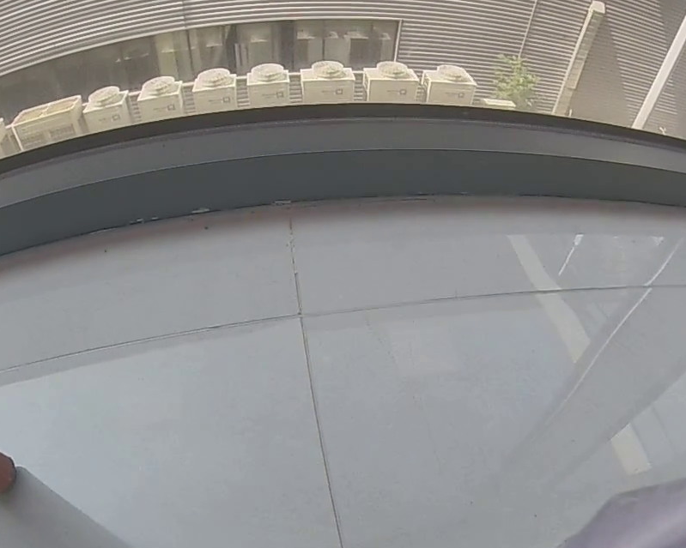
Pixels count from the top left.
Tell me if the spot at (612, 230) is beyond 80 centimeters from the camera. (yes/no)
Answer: No
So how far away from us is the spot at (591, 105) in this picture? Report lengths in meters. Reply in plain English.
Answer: From the viewpoint of this photo, the spot at (591, 105) is 0.542 meters away.
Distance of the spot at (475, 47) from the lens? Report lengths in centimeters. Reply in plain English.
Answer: The distance from the camera to the spot at (475, 47) is 53.5 centimeters.
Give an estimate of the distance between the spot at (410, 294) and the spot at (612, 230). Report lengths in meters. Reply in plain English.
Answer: The straight-line distance between the spot at (410, 294) and the spot at (612, 230) is 0.249 meters.
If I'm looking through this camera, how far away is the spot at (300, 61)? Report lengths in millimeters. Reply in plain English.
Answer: The estimated depth of the spot at (300, 61) from the camera is 527 millimeters.
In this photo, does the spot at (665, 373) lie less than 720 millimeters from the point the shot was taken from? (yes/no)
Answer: Yes
